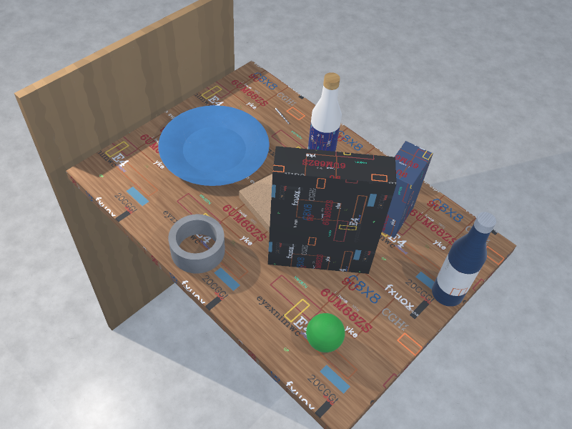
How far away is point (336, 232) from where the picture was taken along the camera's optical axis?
3.440 feet

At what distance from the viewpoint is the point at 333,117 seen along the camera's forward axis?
1186mm

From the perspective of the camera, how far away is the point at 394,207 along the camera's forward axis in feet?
3.74

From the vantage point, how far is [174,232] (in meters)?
1.13

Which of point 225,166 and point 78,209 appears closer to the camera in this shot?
point 225,166

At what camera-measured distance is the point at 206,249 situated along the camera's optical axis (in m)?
1.16

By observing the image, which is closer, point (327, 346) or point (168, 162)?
point (327, 346)

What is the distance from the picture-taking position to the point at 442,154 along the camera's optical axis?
99.38 inches

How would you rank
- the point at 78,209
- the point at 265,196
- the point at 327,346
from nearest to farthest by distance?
the point at 327,346 → the point at 265,196 → the point at 78,209

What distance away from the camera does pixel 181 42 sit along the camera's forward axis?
140.1 cm

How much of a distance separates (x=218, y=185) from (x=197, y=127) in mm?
189

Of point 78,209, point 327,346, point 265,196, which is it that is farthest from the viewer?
point 78,209

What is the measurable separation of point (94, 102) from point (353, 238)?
25.98 inches

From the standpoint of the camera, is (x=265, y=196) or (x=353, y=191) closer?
(x=353, y=191)

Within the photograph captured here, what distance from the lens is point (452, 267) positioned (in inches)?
40.60

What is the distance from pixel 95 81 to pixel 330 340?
0.74m

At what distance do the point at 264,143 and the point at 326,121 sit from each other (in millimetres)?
182

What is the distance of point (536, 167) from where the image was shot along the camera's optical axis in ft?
8.23

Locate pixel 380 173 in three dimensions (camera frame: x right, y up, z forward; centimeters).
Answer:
(14.8, 6.5, 94.6)

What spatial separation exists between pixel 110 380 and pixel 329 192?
122.5cm

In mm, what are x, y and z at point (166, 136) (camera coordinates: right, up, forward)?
(-260, 171, 1314)

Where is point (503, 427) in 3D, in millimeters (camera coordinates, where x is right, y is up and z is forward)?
(667, -654, 1845)

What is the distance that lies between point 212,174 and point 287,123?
9.08 inches
